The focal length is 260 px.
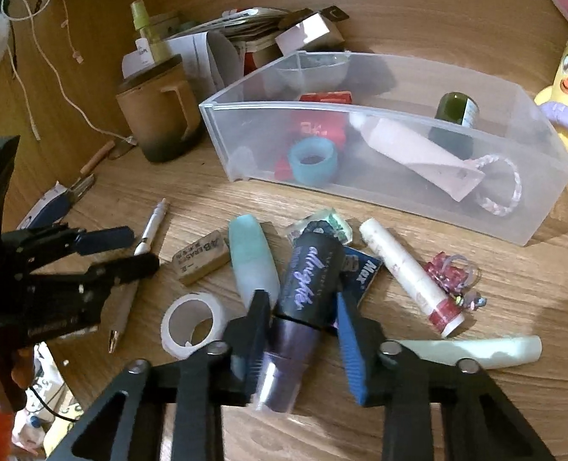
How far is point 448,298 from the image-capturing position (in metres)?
0.110

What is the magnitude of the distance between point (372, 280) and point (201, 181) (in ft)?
0.610

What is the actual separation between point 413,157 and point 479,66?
28.4cm

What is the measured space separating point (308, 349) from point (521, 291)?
0.448 ft

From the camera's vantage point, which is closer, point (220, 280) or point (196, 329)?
point (196, 329)

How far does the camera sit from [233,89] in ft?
0.639

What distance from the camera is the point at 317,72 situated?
266mm

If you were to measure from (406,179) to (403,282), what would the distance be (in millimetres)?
64

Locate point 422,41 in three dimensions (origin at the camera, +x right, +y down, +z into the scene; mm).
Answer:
(185, -263, 253)

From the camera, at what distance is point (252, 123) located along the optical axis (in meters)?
0.171

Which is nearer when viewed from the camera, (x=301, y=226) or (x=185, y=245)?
(x=301, y=226)

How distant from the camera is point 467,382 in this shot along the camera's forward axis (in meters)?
0.053

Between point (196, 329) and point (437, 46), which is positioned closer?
point (196, 329)

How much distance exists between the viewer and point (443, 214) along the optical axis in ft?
0.500

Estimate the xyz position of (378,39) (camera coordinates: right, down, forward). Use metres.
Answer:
(0.130, -0.274, 0.283)

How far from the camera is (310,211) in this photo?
190 mm

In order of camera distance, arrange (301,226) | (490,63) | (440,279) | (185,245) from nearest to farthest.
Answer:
(440,279), (301,226), (185,245), (490,63)

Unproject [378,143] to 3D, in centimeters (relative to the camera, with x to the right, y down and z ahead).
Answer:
(5.4, -5.0, 13.9)

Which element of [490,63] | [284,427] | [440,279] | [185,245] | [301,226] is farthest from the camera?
[490,63]

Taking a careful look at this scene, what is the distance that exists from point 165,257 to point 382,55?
0.279 metres

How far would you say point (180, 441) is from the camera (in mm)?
41

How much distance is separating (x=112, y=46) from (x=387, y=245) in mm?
520

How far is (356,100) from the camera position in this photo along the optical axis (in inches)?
10.60
